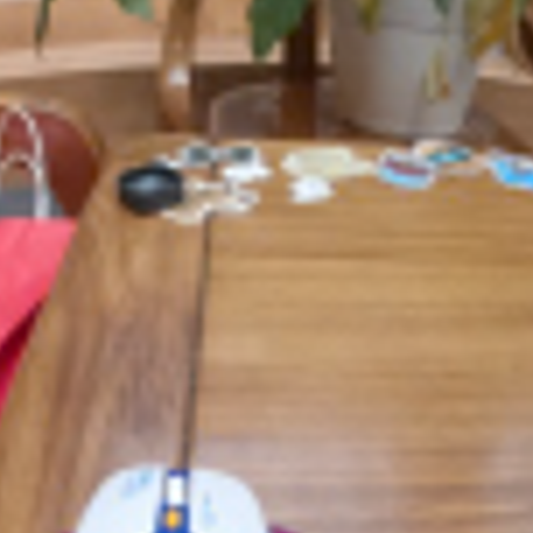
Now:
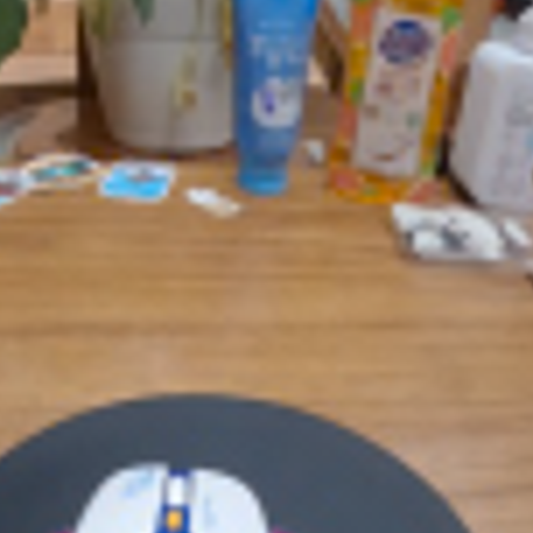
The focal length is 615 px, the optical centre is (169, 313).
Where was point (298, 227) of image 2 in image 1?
out of view
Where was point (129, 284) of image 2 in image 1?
out of view
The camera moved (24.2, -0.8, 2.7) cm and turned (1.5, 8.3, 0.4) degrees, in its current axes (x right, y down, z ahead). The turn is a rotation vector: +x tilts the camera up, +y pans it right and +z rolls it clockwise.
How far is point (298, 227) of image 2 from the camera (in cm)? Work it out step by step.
Same point in image 1: out of view, so can't triangulate
Depth ≈ 39.9 cm
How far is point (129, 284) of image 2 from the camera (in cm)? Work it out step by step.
Same point in image 1: out of view, so can't triangulate
Depth ≈ 34.3 cm
